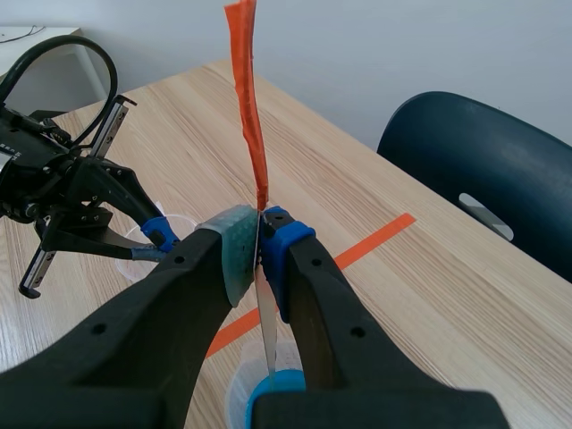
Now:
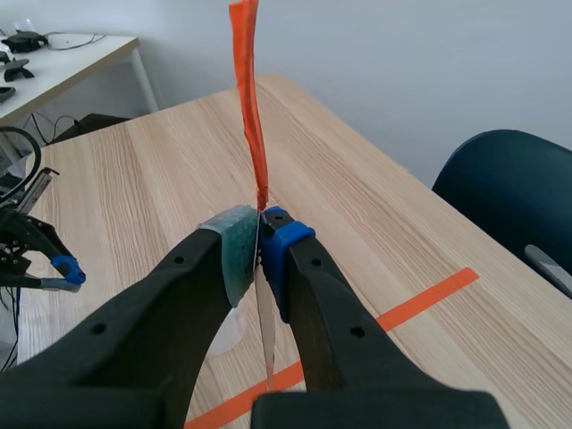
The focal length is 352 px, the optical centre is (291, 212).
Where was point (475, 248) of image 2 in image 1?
[412, 197]
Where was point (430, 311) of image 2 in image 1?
[374, 252]
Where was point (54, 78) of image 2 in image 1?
out of view
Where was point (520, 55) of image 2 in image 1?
[450, 29]
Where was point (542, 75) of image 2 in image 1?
[470, 47]
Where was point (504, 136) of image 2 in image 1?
[433, 97]
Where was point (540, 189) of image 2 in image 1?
[465, 141]
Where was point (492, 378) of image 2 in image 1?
[428, 300]
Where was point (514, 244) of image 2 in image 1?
[449, 194]
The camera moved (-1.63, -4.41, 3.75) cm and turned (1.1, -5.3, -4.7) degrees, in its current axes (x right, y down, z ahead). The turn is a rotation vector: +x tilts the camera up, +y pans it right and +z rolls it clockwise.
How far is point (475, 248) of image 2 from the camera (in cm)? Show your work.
In image 1: (412, 197)
Lens distortion: small
With the camera's turn undone = (412, 197) rotated by (-1.1, 5.3, 4.7) degrees = (450, 215)
Disparity in y = 215 - 248 = -33 px
Pixels from centre = 215 - 212 = 3 px
Depth = (focal length * move down - pixels from centre * move ahead) / disparity = (352 * (-4.41) - 3 * 3.75) / (-33) = (-1552.32 - 11.25) / (-33) = -1563.57 / (-33) = 47.4 cm
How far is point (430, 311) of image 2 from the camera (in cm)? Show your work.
In image 1: (374, 252)
Lens distortion: small
With the camera's turn undone = (374, 252) rotated by (-1.1, 5.3, 4.7) degrees = (405, 268)
Disparity in y = 268 - 311 = -43 px
Pixels from centre = 268 - 212 = 56 px
Depth = (focal length * move down - pixels from centre * move ahead) / disparity = (352 * (-4.41) - 56 * 3.75) / (-43) = (-1552.32 - 210) / (-43) = -1762.32 / (-43) = 41.0 cm
